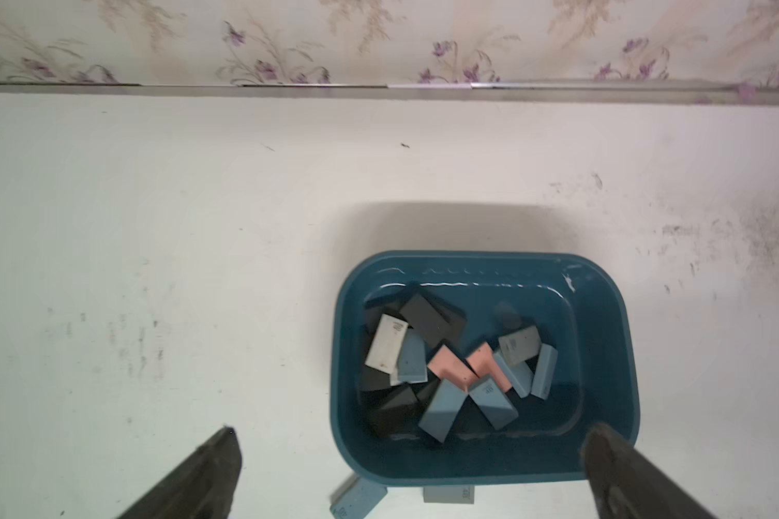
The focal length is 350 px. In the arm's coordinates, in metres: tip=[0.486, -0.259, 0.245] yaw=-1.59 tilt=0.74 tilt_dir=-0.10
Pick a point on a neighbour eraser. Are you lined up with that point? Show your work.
Neighbour eraser: at (445, 364)
Going straight down, the gripper lands at: (398, 378)
Gap right in the picture ≈ 0.045 m
Gap up in the picture ≈ 0.010 m
Picture right, in the arm's axes = (cos(yaw), sin(yaw)) = (cos(-1.59), sin(-1.59)) = (-0.019, -1.000)
Picture up, in the arm's axes = (-sin(yaw), cos(yaw)) = (1.000, -0.019)
Move = gap right * picture right + gap up * picture up = 0.045 * (-0.019, -1.000) + 0.010 * (1.000, -0.019) = (0.009, -0.045) m
Goal = tip + move = (0.486, -0.259) + (0.009, -0.045) = (0.495, -0.304) m
Length of the move = sqrt(0.009^2 + (-0.045)^2) = 0.046 m
Lined up (within 0.02 m)? 0.046 >= 0.02, so no
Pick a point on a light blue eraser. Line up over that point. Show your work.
Light blue eraser: at (449, 397)
Going straight down, the gripper lands at: (398, 378)
Gap right in the picture ≈ 0.045 m
Gap up in the picture ≈ -0.016 m
Picture right, in the arm's axes = (cos(yaw), sin(yaw)) = (cos(-1.59), sin(-1.59)) = (-0.019, -1.000)
Picture up, in the arm's axes = (-sin(yaw), cos(yaw)) = (1.000, -0.019)
Move = gap right * picture right + gap up * picture up = 0.045 * (-0.019, -1.000) + (-0.016) * (1.000, -0.019) = (-0.017, -0.045) m
Goal = tip + move = (0.486, -0.259) + (-0.017, -0.045) = (0.469, -0.304) m
Length of the move = sqrt((-0.017)^2 + (-0.045)^2) = 0.048 m
Lined up to begin with (within 0.02 m)? 0.048 >= 0.02, so no
